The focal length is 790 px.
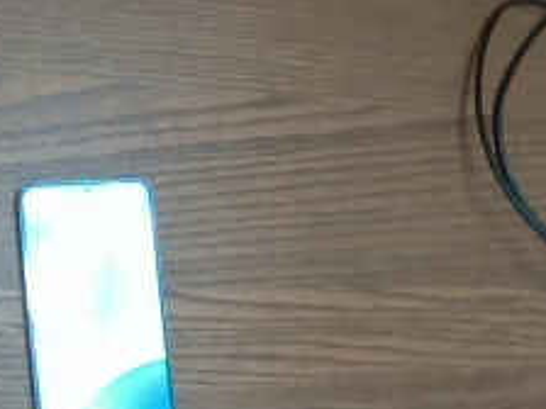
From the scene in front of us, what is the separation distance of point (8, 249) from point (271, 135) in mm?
177

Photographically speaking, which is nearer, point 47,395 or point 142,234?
point 47,395

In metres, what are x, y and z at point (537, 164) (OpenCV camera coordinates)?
(0.181, -0.027, 0.592)

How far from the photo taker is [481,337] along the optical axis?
542 millimetres

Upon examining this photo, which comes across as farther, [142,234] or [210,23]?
[210,23]

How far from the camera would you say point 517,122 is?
590mm

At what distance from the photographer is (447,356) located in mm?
527

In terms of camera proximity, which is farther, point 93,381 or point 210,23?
point 210,23

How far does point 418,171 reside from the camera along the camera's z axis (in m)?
0.543

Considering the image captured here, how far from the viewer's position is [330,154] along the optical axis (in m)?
0.513

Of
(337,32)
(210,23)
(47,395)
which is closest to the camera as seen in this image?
(47,395)

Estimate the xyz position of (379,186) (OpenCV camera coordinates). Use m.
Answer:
(0.065, -0.011, 0.527)

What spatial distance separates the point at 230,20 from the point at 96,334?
212 mm

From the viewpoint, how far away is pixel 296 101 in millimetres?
509

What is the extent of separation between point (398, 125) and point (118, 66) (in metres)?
0.192

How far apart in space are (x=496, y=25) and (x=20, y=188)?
0.362 m

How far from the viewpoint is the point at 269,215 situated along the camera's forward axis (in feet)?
1.593

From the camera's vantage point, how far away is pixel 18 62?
42.9cm

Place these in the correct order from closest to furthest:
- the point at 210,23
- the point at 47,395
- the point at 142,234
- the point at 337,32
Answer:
the point at 47,395
the point at 142,234
the point at 210,23
the point at 337,32

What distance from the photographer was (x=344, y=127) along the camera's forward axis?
523 millimetres

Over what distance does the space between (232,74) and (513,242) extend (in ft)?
0.745

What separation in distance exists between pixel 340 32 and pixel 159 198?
6.76 inches

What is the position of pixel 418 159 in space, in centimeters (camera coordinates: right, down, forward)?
(9.2, -2.9, 54.5)
